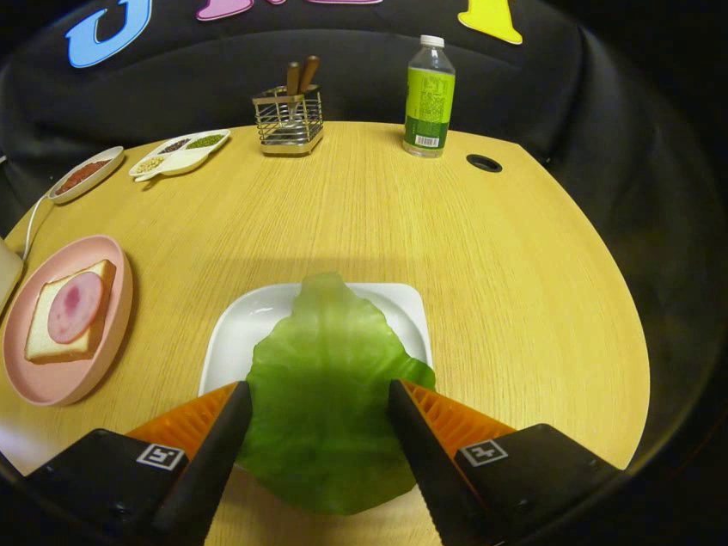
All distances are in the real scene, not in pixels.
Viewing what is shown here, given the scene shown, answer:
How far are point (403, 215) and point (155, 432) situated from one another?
10.75 inches

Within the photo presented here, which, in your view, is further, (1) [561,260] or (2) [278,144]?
(2) [278,144]

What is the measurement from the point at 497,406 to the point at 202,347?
206 millimetres

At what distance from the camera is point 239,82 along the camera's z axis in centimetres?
41.8

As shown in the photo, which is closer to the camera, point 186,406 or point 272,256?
point 186,406

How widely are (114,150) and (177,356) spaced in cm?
66.0

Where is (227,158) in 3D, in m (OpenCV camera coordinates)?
(-0.205, -0.208, 0.368)

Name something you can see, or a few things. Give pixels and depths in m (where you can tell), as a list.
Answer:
- broad green leaf (323, 389): 0.135 m
- small oval dish (84, 173)
- green-labelled bottle (429, 95): 0.281 m
- square white tray (247, 318): 0.179 m
- pink plate (58, 392)
- round wooden table (522, 284): 0.220 m

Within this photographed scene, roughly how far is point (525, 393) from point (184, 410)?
0.205m

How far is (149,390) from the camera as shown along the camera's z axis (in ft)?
0.452

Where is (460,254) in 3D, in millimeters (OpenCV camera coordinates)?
(86, -18, 240)

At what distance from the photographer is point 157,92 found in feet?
1.256

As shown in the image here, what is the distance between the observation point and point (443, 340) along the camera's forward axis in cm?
18.3

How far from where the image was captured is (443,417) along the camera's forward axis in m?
0.104

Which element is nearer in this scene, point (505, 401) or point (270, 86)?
point (505, 401)

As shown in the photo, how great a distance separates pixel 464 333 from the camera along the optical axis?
7.37 inches

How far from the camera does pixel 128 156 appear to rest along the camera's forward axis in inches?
17.09

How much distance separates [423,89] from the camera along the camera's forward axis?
0.275m
